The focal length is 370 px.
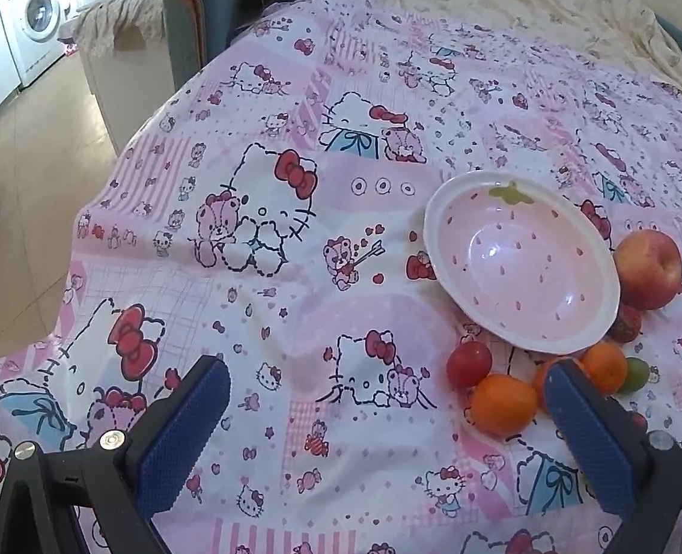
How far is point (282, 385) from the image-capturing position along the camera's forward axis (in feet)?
0.746

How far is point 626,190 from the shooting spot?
36.0 cm

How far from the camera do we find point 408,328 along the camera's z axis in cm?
25.3

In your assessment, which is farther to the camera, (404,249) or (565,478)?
(404,249)

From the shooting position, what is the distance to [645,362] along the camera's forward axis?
226mm

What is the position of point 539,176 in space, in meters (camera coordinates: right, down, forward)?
(0.219, -0.110, 0.358)

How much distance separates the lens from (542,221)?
0.336m

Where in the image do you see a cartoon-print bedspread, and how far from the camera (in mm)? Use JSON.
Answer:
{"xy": [276, 242], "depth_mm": 294}

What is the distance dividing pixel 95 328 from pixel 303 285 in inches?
6.30

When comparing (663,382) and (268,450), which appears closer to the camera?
(268,450)

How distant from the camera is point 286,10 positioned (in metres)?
0.425

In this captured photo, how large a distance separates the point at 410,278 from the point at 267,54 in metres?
0.326

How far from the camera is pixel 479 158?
36.5 centimetres

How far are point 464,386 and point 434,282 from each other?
88 millimetres

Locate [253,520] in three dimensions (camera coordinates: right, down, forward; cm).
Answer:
(-5.3, 13.8, 17.3)

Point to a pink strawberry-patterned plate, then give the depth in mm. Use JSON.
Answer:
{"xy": [522, 266], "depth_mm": 311}

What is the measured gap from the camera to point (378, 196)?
0.325m

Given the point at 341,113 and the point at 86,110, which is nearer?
the point at 341,113

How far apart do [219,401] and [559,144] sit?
1.539ft
